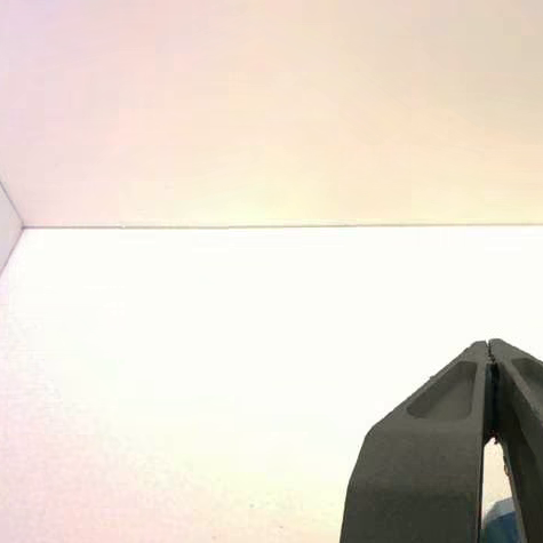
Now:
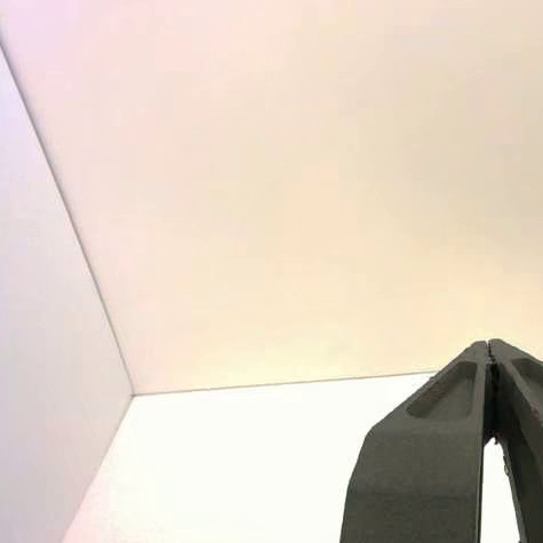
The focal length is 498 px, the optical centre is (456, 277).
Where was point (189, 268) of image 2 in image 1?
[73, 75]
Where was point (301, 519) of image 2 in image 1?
[227, 376]
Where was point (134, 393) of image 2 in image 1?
[24, 226]
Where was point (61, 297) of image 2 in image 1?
out of view
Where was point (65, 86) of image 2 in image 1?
out of view
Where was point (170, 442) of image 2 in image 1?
[75, 287]
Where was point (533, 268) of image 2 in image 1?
[505, 120]
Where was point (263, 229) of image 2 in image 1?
[170, 31]
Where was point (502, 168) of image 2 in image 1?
out of view
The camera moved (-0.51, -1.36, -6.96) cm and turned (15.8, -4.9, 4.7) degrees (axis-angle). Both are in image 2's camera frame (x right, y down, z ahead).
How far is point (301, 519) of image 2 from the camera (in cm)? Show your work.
Same point in image 1: (227, 376)
Lens distortion: small
Corrected for the turn = (227, 376) rotated by (-15.8, 4.9, -4.7) degrees = (271, 543)
Shift in x = 271 - 301 = -30 px
Pixels from centre = 271 - 456 = -185 px
Depth = (focal length * move right - pixels from centre * move ahead) / shift = (498 * (-0.51) - (-185) * (-6.96)) / (-30) = (-253.98 - 1287.6) / (-30) = -1541.58 / (-30) = 51.4 cm
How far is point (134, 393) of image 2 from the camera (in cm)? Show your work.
Same point in image 1: (24, 226)
Lens distortion: too large to triangulate
Depth by eye: about 65.1 cm
